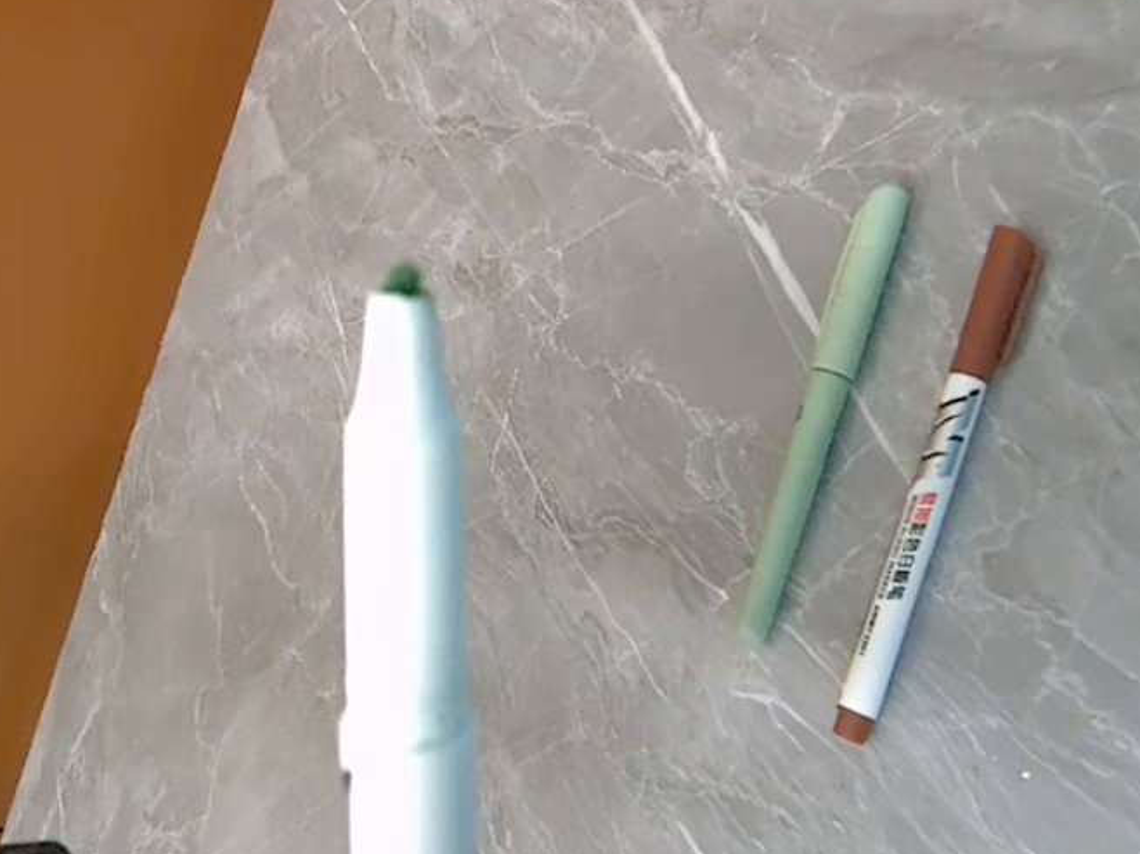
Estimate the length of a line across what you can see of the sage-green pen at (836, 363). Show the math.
True span ≈ 13.7 cm
Edges: (752, 638), (892, 183)
Apparent span = sqrt((892 - 752)^2 + (638 - 183)^2) = 476 px
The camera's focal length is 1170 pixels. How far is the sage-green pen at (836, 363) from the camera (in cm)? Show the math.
Distance from the camera = focal length * true span / apparent span = 1170 * 13.7 / 476 = 33.7 cm
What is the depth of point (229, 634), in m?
0.561
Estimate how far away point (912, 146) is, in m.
0.369
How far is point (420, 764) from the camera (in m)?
0.081
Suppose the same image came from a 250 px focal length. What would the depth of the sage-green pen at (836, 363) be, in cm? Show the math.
Distance from the camera = focal length * true span / apparent span = 250 * 13.7 / 476 = 7.2 cm
